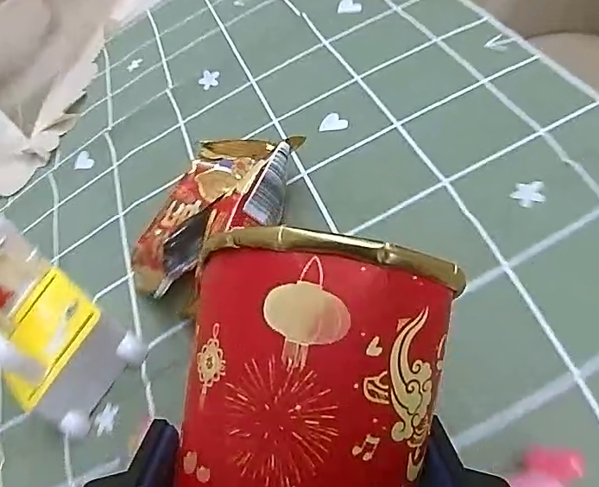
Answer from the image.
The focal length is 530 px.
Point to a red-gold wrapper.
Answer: 207,211
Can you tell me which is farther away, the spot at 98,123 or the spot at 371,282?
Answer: the spot at 98,123
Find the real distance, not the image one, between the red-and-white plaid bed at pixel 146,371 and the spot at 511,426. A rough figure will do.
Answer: not in the image
